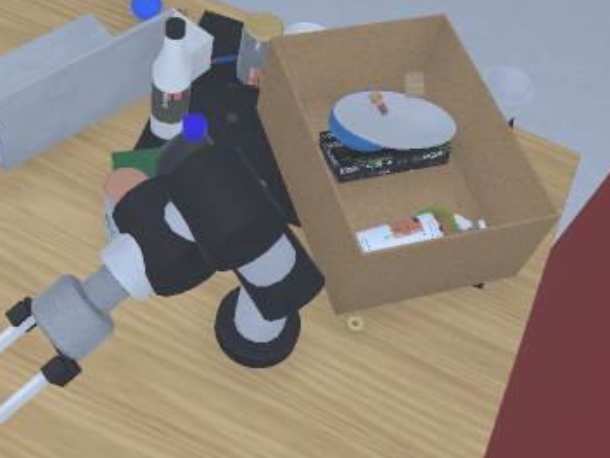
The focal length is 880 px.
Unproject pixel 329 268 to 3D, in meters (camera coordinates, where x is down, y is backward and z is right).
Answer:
(0.057, -1.282, 0.034)

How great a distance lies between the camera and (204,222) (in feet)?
2.822

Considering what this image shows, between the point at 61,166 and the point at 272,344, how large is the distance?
1.458ft

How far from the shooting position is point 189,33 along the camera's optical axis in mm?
1442

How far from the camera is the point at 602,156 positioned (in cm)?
273.4

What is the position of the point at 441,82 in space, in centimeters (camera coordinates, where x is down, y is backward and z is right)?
(-24.6, -147.7, 22.7)

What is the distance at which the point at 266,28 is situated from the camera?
141.5cm

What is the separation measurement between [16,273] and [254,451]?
0.423 meters

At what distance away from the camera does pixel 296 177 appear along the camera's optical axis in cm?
134.6

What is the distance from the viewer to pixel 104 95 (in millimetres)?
1353

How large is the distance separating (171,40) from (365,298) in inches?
18.27

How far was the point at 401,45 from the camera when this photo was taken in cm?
145.9

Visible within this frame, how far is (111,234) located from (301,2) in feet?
5.927

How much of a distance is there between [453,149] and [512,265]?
9.45 inches

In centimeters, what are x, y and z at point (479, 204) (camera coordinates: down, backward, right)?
(-4.0, -143.9, 28.0)

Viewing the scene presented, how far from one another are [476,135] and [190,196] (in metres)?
0.669

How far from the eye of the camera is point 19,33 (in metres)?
1.481

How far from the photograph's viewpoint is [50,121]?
129.9cm
